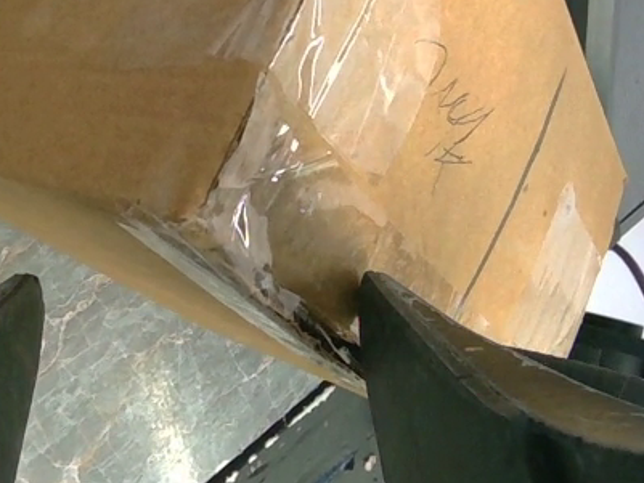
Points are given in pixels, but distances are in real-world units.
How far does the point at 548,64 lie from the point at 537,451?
139mm

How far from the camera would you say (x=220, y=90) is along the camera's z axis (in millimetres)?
109

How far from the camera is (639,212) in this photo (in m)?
0.542

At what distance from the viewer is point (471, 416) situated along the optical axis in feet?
0.298

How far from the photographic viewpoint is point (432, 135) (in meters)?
0.153

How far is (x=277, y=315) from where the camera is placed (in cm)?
12.5

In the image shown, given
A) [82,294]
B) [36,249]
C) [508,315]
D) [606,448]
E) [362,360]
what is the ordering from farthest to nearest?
[82,294] > [36,249] > [508,315] > [362,360] > [606,448]

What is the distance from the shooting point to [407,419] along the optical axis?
0.118 metres

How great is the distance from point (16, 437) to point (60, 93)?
67mm

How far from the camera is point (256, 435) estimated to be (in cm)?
39.5

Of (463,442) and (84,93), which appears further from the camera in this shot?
(84,93)

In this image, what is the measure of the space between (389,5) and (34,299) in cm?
9.0

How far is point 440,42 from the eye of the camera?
0.479 ft

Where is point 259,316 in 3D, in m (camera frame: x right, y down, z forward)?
(-0.012, 0.014, 0.127)

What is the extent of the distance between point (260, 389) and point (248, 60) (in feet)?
0.994

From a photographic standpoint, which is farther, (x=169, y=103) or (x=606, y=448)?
(x=169, y=103)

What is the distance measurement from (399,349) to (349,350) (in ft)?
0.084

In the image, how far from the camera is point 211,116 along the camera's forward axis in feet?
0.353

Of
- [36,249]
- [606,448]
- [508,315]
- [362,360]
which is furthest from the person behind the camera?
[36,249]

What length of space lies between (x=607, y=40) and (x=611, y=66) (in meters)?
0.016

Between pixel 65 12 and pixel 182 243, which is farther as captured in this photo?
pixel 65 12

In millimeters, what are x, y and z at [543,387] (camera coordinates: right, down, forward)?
(27, 18, 93)

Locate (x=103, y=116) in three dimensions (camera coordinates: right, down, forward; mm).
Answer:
(-39, -23, 120)
